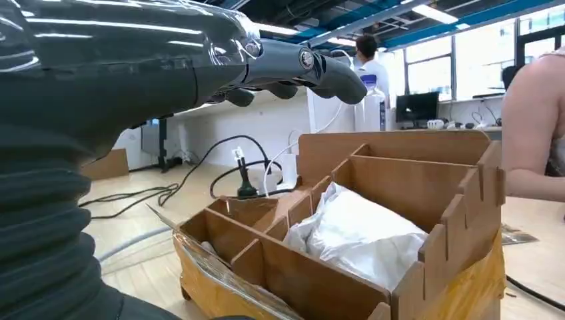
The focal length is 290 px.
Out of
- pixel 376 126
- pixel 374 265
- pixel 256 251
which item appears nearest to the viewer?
pixel 374 265

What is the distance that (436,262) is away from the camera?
0.437ft

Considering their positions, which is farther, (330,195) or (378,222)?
(330,195)

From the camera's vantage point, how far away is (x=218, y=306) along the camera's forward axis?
19.0cm

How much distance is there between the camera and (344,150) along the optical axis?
271mm

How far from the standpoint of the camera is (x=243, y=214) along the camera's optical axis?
0.960 feet

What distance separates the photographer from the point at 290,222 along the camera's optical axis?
20.4cm

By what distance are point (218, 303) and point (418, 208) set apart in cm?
14.9

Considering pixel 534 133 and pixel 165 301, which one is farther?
pixel 534 133

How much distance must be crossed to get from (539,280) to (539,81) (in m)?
0.49

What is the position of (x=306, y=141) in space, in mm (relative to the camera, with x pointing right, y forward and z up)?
(21, 313, 23)

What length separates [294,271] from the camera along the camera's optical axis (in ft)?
0.54

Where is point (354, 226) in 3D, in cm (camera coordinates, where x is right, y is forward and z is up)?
(4.1, 17.3, -3.9)

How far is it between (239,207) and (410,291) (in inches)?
7.82

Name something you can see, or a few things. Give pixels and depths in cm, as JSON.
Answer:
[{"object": "crumpled white bag", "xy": [364, 233], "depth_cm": 16.3}]

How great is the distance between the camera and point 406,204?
7.95 inches

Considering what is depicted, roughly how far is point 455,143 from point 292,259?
13.5 cm

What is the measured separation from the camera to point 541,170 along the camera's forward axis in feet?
1.81
